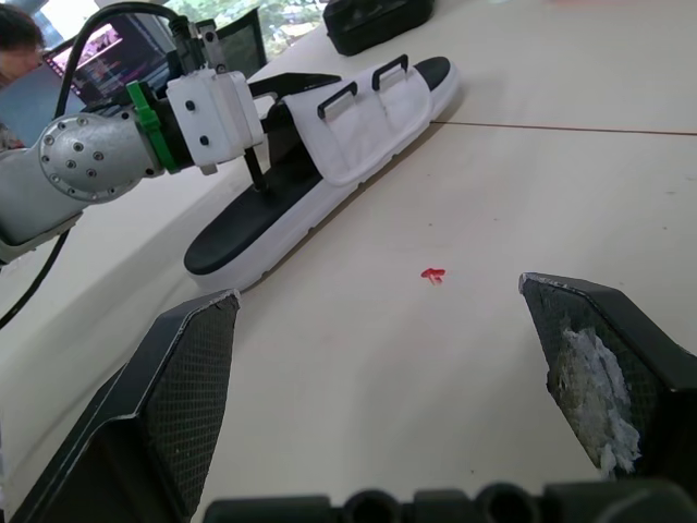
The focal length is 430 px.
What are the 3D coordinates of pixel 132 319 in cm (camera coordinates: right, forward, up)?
(-15.5, 30.6, -3.9)

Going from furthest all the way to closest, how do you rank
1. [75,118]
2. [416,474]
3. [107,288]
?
[107,288] > [75,118] > [416,474]

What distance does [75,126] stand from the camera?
9.91 inches

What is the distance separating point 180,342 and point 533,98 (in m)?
0.289

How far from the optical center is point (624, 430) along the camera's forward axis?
0.066 meters

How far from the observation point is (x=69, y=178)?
0.257m

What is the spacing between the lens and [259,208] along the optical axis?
0.931 feet

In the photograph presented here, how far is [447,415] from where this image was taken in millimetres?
153

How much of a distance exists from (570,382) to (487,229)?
14.4 centimetres

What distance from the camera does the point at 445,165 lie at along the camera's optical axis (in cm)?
27.1

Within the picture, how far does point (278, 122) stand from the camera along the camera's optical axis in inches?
10.89

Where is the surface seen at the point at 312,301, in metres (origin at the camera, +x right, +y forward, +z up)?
(-0.020, 0.235, -0.020)

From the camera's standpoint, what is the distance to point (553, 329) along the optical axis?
0.087 m

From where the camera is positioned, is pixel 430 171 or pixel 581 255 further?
pixel 430 171

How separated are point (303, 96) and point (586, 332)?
0.790 feet

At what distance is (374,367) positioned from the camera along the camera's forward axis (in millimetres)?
184

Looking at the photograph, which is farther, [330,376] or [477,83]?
[477,83]

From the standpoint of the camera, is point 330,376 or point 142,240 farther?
point 142,240

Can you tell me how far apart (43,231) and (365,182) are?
0.686ft

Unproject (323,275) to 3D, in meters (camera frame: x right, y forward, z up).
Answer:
(-0.014, 0.246, -0.006)

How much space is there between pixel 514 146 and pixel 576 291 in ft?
0.661

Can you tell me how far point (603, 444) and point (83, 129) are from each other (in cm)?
29.1

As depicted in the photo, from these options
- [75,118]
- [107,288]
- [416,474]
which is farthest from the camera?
[107,288]
